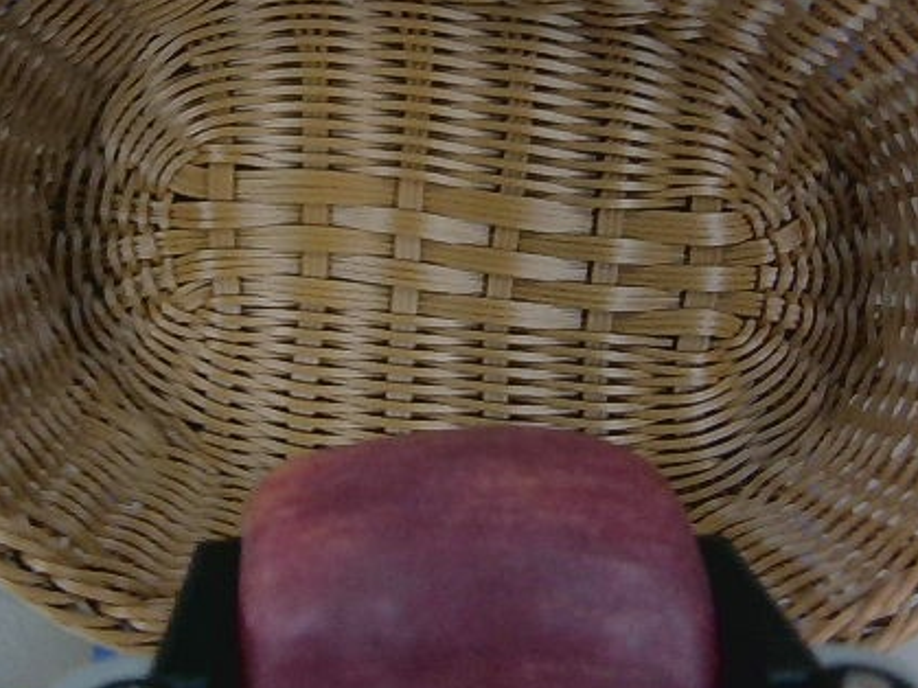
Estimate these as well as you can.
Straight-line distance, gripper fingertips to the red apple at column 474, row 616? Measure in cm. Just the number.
2.8
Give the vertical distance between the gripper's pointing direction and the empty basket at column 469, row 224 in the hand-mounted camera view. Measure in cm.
3.7 up
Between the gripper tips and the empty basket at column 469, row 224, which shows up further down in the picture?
the gripper tips
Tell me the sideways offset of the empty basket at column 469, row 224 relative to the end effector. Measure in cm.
1.5 to the right
